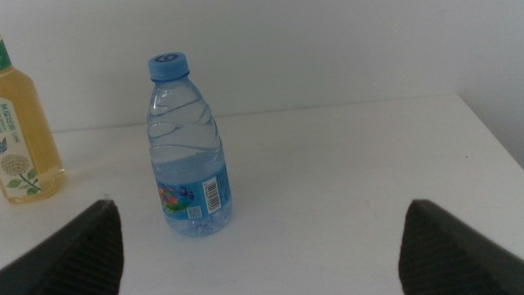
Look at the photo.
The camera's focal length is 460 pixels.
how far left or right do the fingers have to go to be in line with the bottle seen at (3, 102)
left by 0.243 meters
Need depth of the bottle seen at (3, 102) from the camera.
0.465 meters
